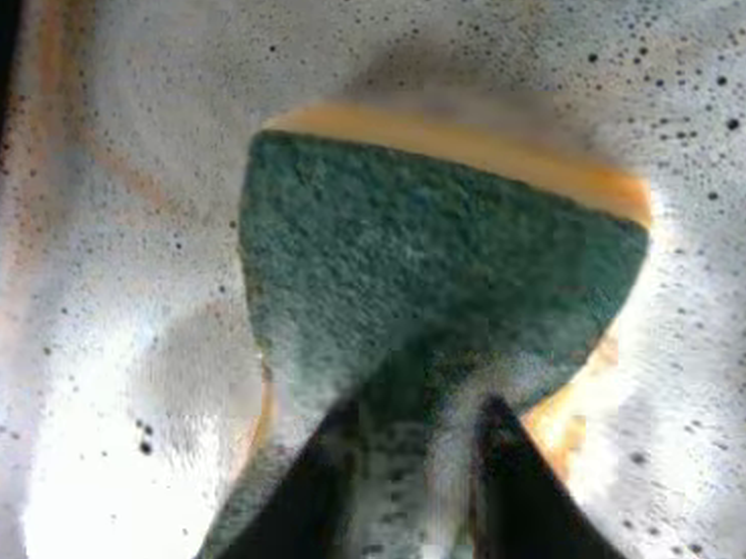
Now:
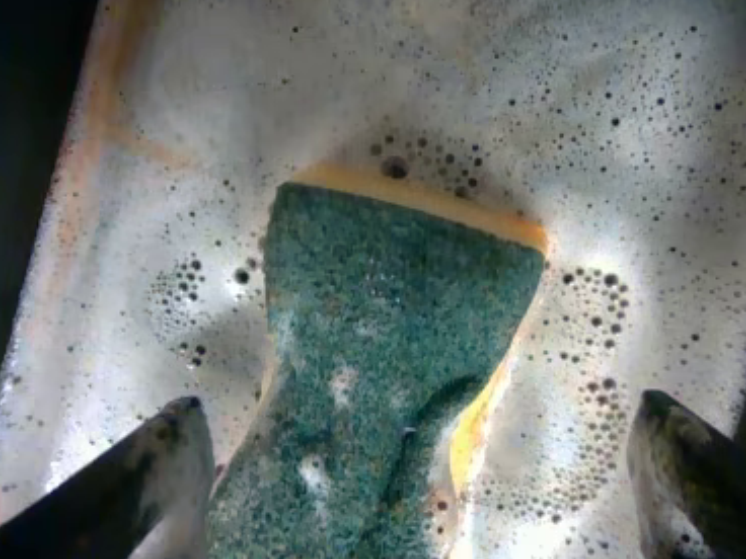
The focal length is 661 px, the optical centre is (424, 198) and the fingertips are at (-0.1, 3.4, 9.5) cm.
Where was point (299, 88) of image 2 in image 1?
[298, 56]
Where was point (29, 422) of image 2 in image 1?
[1, 435]
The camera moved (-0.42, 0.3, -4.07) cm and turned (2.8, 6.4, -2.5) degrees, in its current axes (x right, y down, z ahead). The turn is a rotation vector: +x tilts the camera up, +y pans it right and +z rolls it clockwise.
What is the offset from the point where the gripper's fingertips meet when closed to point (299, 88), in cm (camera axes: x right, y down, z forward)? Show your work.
Match in image 1: (298, 56)
Lens distortion: small
Corrected for the turn = (298, 56) rotated by (-2.8, -6.4, 2.5) degrees = (227, 79)
Shift in x = 227 - 299 = -72 px
Pixels from centre = 227 - 424 = -197 px
Depth = (focal length * move right - pixels from centre * move ahead) / shift = (661 * (-0.42) - (-197) * (-4.07)) / (-72) = (-277.62 - 801.79) / (-72) = -1079.41 / (-72) = 15.0 cm
Right of the camera = (x - centre x) * depth / focal length = (299 - 424) * 15.0 / 661 = -2.8 cm
Down from the camera = (y - centre y) * depth / focal length = (88 - 198) * 15.0 / 661 = -2.5 cm
Offset = (right, down, depth) - fingertips = (-2.8, -2.5, 15.0) - (-0.1, 3.4, 9.5) = (-2.7, -5.9, 5.5) cm
Between the fingers? no
